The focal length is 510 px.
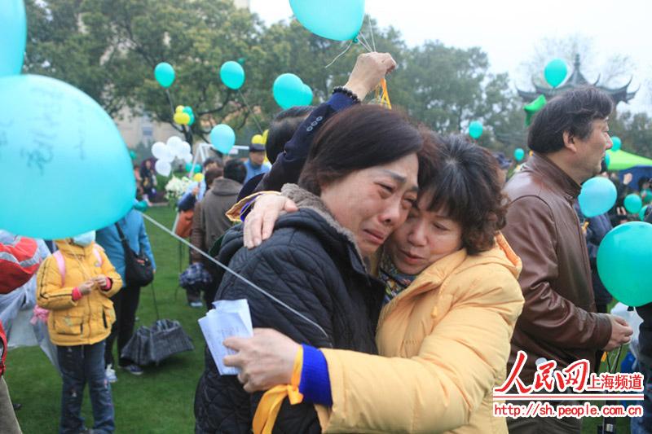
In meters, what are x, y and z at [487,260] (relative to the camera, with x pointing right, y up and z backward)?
(0.49, -0.13, -1.52)

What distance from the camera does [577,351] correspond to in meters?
2.37

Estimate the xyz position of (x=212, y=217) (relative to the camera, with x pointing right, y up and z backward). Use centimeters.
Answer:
(-130, 0, -578)

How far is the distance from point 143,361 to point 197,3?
22806 millimetres

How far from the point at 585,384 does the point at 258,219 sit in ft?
6.19

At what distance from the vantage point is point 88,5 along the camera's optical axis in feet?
74.8

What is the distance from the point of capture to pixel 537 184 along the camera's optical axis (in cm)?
243

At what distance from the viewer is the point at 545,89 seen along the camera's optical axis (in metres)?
15.9

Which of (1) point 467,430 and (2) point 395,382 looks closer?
(2) point 395,382

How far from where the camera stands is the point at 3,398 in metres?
2.37

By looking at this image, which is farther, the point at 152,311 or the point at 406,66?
the point at 406,66

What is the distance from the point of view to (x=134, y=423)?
4184mm

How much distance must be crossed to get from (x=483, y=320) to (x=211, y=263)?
4.26 m

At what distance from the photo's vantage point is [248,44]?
24.0 m

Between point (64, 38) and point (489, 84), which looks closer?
point (64, 38)

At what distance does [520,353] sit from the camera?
2301 mm

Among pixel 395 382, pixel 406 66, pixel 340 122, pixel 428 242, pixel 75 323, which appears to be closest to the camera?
pixel 395 382

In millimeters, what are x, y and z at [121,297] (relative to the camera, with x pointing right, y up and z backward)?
(-2025, -797, -4996)

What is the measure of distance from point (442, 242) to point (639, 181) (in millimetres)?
11739

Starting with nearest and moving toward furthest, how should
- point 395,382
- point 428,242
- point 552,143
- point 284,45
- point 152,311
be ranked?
1. point 395,382
2. point 428,242
3. point 552,143
4. point 152,311
5. point 284,45

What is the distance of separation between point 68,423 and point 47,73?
21.6 m

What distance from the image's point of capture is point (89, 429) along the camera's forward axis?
12.9ft

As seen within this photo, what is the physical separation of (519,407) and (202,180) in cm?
737
